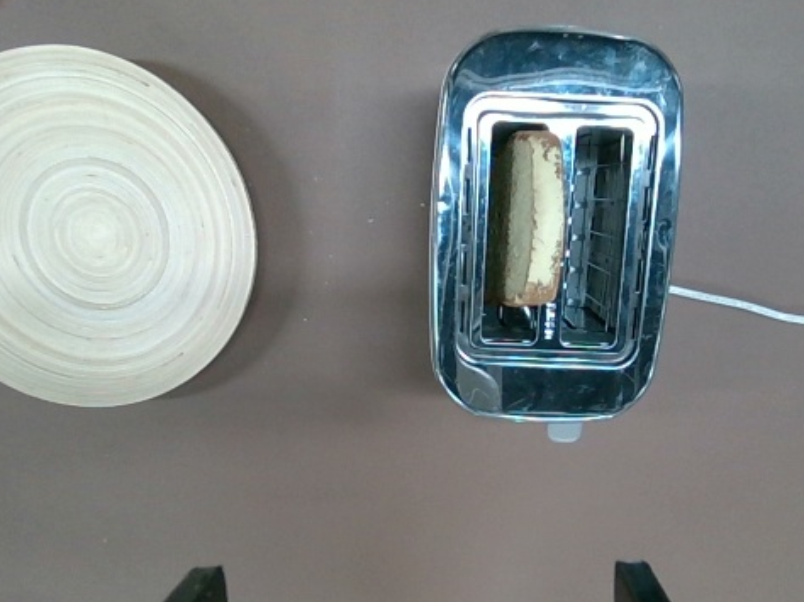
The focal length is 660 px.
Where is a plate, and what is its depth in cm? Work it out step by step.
Location: (90, 250)
Opposite edges: (87, 50), (87, 406)
Size in pixels = 406 - 50 = 356 px
Physical size: about 30.1 cm
Distance from the camera = focal length * physical size / size in pixels = 660 * 30.1 / 356 = 55.8 cm
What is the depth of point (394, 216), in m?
0.586
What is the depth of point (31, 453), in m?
0.632
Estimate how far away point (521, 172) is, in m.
0.385
